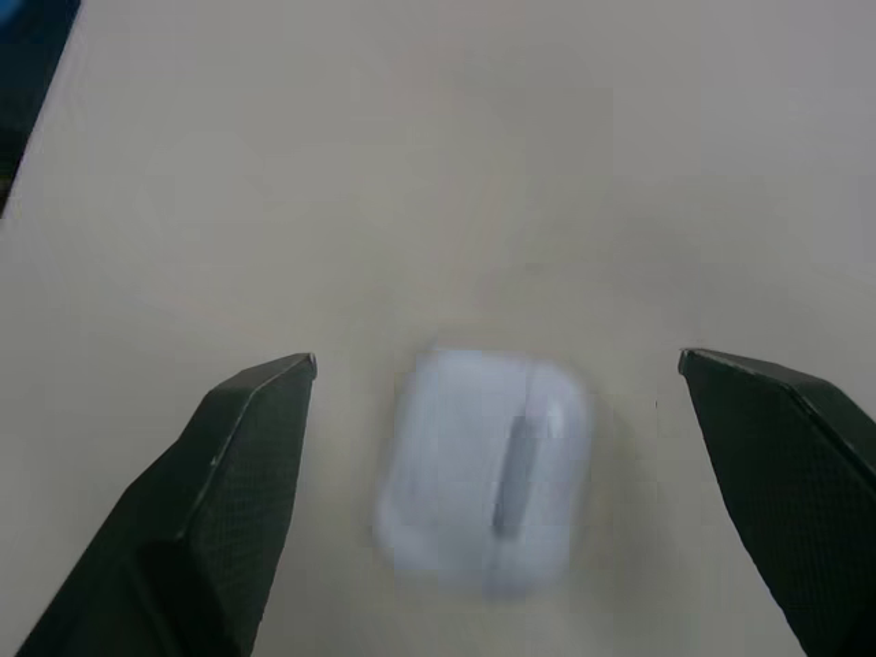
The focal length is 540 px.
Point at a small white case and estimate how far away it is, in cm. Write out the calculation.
Location: (482, 471)
Endpoints: (460, 585), (509, 353)
Size in pixels = sqrt((509 - 460)^2 + (585 - 353)^2) = 237 px
True size: about 4.5 cm
Depth = focal length * true size / size in pixels = 540 * 4.5 / 237 = 10.3 cm
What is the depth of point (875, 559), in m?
0.058
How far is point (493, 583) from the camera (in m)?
0.097
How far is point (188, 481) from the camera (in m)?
0.059
